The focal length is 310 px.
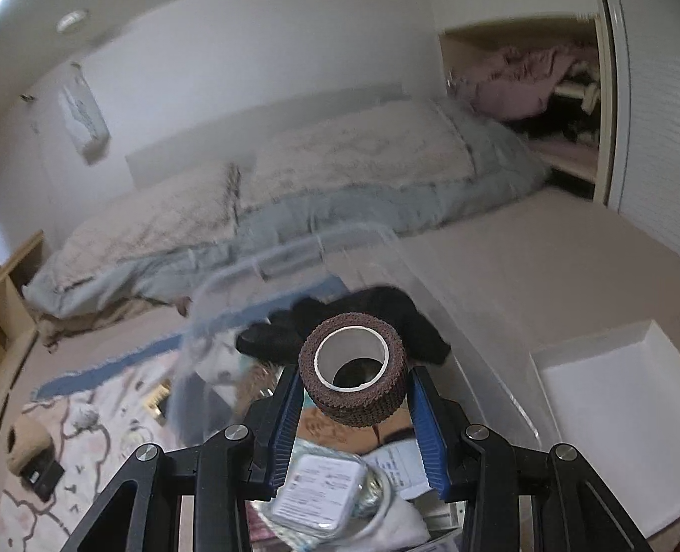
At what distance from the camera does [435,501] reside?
18.9 centimetres

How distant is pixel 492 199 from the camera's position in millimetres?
800

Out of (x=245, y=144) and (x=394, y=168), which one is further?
(x=245, y=144)

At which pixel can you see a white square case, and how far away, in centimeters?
[321, 494], 18.8 centimeters

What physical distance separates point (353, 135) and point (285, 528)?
93.5 cm

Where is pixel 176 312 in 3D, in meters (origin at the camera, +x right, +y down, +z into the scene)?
(-0.431, 0.088, 0.729)

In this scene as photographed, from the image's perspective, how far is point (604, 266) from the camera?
1.640ft

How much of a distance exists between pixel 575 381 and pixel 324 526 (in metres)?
0.403

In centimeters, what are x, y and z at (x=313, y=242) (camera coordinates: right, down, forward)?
(-3.5, -4.5, 41.7)

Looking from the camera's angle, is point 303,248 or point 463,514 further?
point 303,248

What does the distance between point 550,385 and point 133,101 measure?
4.823 feet

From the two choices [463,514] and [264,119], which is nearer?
[463,514]

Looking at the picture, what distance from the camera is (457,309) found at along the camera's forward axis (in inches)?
20.87

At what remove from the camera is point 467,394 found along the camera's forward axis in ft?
0.746

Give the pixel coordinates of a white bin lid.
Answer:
(629, 421)

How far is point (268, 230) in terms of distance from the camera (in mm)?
776

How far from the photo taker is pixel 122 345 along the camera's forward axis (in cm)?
65.5

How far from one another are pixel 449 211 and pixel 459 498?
813 mm

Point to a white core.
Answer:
[354,371]

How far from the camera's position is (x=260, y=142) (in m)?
1.110

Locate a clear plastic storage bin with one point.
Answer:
[454,311]
